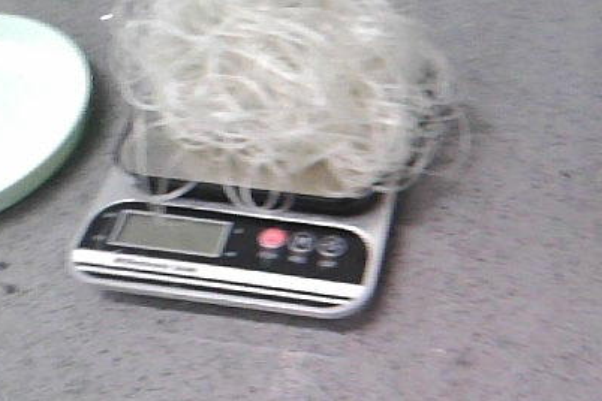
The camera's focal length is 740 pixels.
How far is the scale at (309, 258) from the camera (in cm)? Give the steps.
Physical span ≈ 14.7 cm
Opposite edges: (89, 214), (380, 263)
Span in pixels = √((380 − 89)² + (263 − 214)²) = 295 px
Distance from the camera = focal length × physical span / span in pixels = 740 × 14.7 / 295 = 36.9 cm
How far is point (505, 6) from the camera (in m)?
0.502
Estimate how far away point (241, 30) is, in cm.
33.2
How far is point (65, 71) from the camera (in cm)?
44.3
